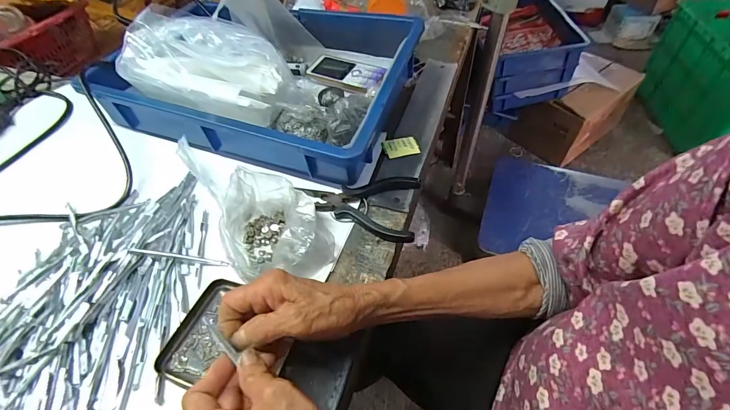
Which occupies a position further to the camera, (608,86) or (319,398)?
(608,86)

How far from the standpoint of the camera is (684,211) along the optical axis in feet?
0.759

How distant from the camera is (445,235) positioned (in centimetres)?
120.7

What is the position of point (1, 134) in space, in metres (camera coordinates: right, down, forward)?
(-0.560, -0.108, 0.568)

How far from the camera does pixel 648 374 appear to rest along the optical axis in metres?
0.215

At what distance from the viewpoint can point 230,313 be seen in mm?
287

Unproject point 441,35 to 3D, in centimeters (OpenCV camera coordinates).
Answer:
(14.7, -32.6, 70.8)

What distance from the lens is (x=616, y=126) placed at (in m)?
1.497

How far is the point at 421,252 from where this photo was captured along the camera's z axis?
118.3 centimetres

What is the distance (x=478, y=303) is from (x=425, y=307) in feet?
0.166

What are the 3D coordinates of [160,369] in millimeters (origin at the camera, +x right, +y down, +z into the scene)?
(-177, 143, 319)

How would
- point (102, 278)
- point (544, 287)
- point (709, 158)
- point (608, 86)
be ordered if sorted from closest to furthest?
point (709, 158)
point (544, 287)
point (102, 278)
point (608, 86)

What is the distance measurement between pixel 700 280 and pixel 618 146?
5.238ft

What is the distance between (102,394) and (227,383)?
139 millimetres

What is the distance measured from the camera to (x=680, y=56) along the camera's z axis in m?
1.388

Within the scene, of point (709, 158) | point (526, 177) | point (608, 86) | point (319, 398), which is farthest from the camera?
point (608, 86)

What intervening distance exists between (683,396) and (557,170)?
3.818 feet

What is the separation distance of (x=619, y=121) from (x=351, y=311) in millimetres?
1645

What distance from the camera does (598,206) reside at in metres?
1.126

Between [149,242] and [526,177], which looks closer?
[149,242]

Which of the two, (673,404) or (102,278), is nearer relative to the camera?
(673,404)

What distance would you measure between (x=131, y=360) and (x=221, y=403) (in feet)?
0.444

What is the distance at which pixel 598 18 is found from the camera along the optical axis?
228.0 cm
